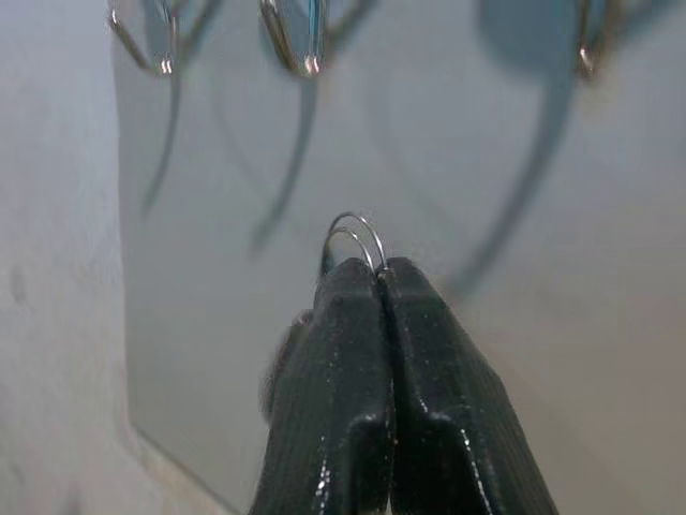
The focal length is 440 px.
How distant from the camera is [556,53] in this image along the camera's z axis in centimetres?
8.1

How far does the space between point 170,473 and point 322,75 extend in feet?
0.552

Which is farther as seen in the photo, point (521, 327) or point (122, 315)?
point (122, 315)

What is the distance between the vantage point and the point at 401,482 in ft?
0.210

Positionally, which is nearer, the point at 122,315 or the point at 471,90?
the point at 471,90

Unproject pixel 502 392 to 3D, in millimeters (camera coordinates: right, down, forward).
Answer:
(24, 21, 66)

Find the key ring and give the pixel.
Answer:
(354,235)

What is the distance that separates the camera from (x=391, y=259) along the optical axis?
0.341ft

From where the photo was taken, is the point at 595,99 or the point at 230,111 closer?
the point at 595,99

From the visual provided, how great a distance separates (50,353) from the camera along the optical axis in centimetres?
23.5

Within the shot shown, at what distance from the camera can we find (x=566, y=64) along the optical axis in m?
0.081

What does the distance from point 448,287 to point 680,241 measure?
44 millimetres

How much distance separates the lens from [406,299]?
3.11 inches

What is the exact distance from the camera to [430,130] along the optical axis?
0.099 m

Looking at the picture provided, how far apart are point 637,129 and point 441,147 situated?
0.037 m

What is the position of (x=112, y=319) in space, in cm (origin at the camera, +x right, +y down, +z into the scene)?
(-10.0, 2.9, 18.8)

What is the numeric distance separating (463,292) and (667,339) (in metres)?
0.038

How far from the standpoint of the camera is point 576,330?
0.087m
